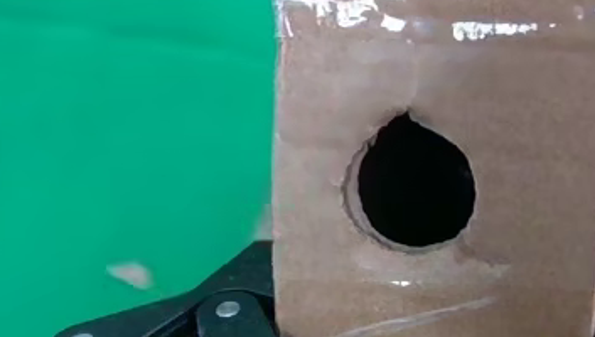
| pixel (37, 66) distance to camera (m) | 0.628 |
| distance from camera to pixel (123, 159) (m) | 0.601 |
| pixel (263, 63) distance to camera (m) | 0.577 |
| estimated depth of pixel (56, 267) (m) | 0.602 |
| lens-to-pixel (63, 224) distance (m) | 0.606 |
